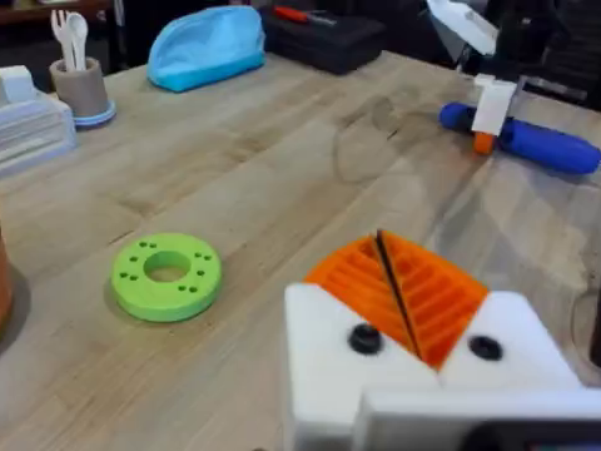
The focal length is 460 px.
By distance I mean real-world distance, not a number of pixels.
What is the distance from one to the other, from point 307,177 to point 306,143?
0.275 ft

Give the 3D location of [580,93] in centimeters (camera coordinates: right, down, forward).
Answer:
(91.8, -43.5, 158.7)

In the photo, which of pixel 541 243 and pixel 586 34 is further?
pixel 586 34

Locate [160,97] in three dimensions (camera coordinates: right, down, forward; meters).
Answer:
(-0.206, -0.189, 0.658)

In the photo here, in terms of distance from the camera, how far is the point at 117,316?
342 millimetres

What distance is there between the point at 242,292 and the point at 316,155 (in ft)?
0.832

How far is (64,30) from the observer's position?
538mm

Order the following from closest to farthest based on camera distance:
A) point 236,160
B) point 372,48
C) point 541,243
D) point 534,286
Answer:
point 534,286, point 541,243, point 236,160, point 372,48

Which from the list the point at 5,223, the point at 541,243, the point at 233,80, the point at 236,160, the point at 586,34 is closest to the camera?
the point at 5,223

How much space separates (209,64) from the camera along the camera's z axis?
0.692 m

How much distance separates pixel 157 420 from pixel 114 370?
50 mm

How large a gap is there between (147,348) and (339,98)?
0.531 metres

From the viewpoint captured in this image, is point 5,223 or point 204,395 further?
point 5,223

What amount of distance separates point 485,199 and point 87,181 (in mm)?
448

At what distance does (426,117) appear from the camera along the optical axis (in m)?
0.713

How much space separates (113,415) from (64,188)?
0.882 feet

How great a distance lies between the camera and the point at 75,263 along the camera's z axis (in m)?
0.378

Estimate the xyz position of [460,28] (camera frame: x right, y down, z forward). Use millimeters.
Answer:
(197, -245, 588)

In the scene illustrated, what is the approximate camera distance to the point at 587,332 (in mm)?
400

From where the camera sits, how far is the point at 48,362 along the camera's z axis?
0.303m

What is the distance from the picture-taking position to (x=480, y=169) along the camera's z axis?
0.600m

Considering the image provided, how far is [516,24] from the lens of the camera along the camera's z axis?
0.555 metres

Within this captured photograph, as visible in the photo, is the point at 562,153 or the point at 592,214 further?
the point at 562,153
